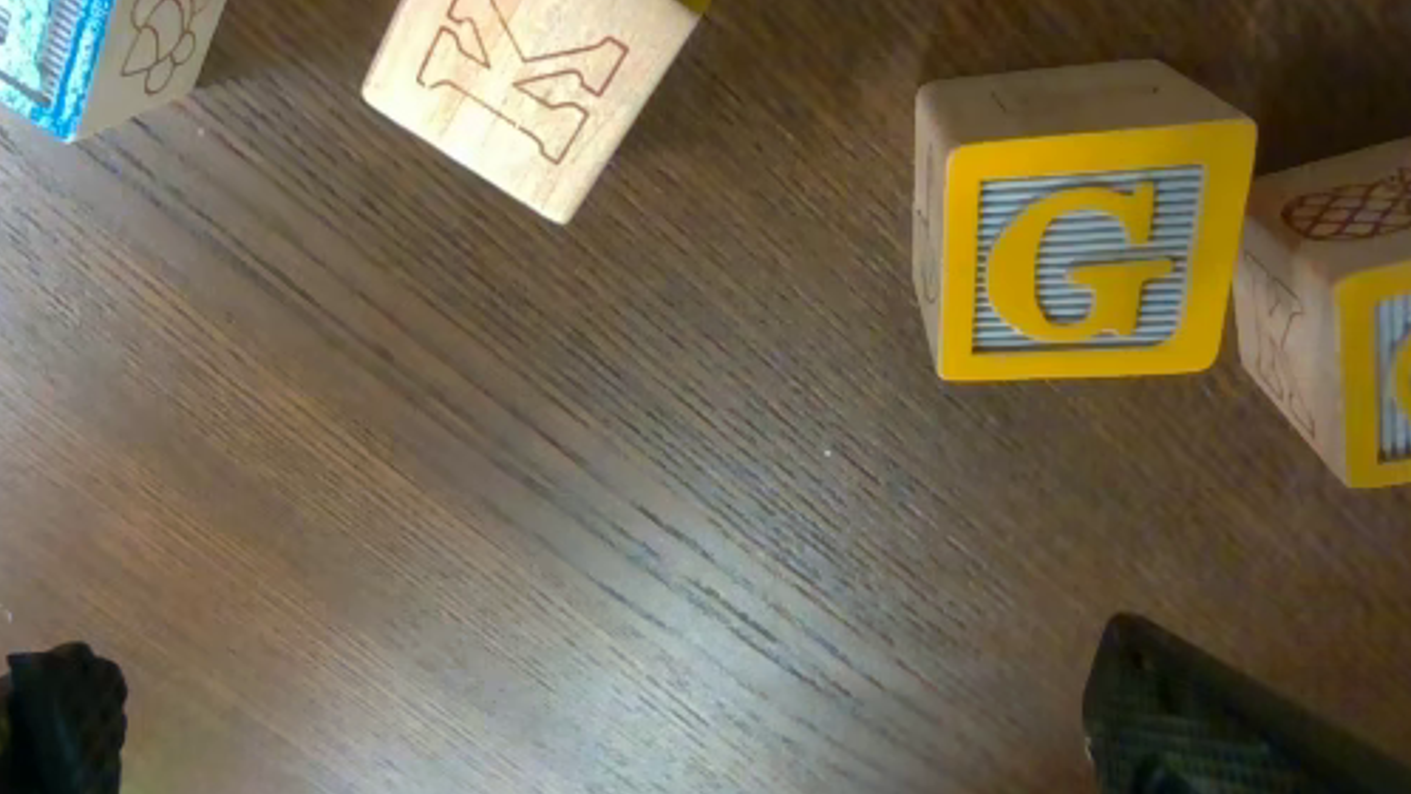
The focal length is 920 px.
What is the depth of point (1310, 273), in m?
0.10
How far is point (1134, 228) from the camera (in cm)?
10.2
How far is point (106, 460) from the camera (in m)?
0.19
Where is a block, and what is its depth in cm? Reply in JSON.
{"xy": [553, 4], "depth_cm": 10.4}
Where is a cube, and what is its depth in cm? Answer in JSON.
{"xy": [1080, 163], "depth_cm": 10.0}
